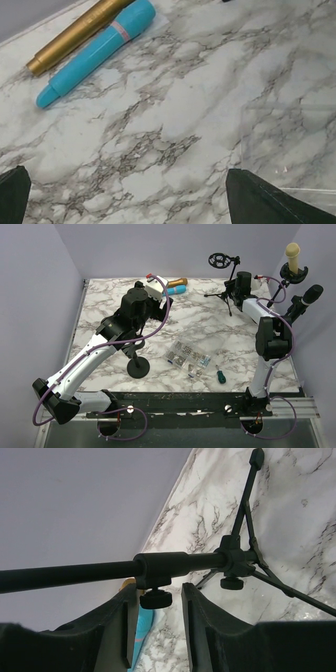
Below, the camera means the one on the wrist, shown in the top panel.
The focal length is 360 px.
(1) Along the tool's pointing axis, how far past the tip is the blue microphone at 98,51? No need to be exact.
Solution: 0.37 m
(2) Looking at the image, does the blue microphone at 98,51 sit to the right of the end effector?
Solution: no
